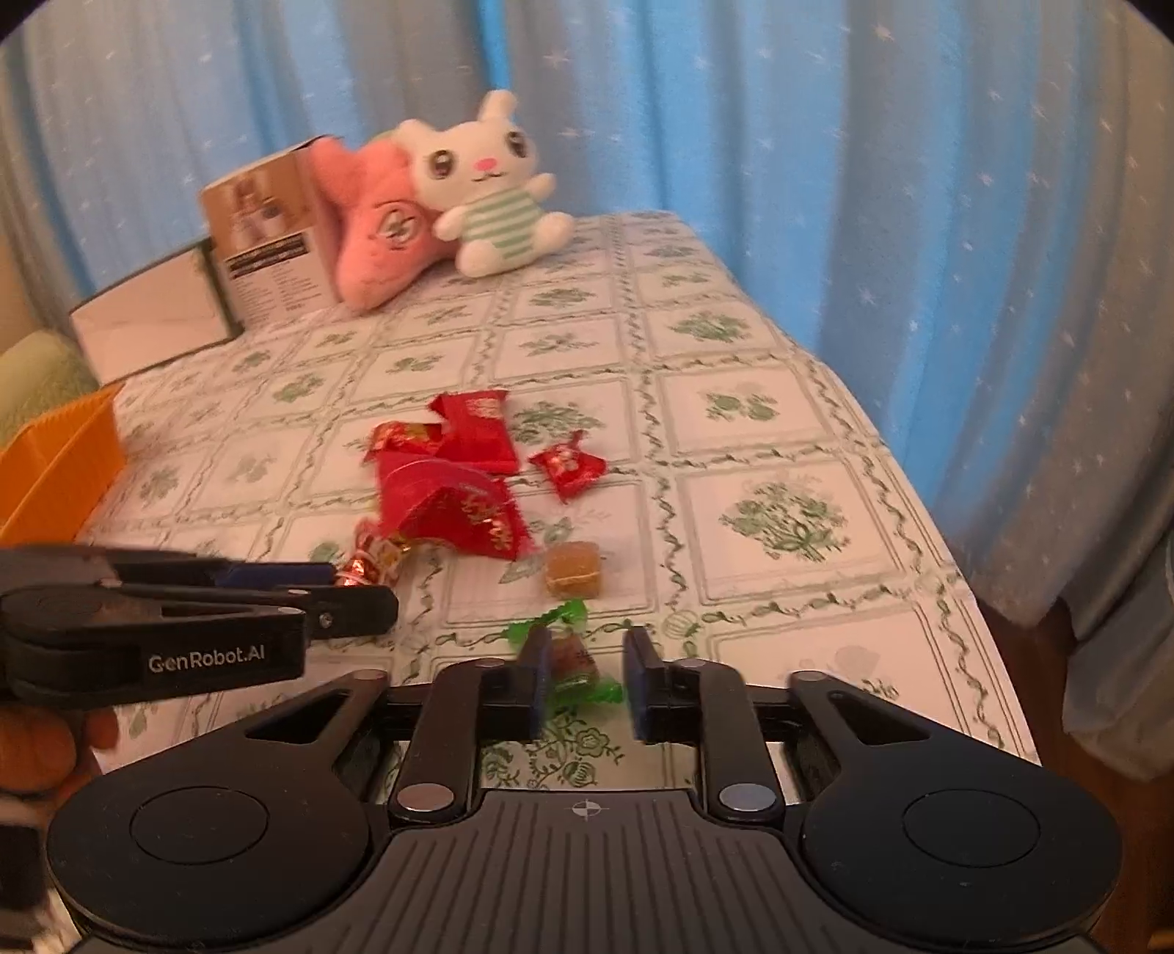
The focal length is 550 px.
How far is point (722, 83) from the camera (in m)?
0.52
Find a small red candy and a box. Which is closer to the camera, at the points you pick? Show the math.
Small red candy: pixel (572, 468), depth ≈ 24.5 cm
Box: pixel (271, 223), depth ≈ 44.7 cm
Compare the depths: 24.5 < 44.7
Closer: small red candy
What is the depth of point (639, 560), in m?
0.22
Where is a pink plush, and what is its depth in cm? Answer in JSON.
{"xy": [389, 243], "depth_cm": 46.4}
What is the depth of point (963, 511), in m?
0.91
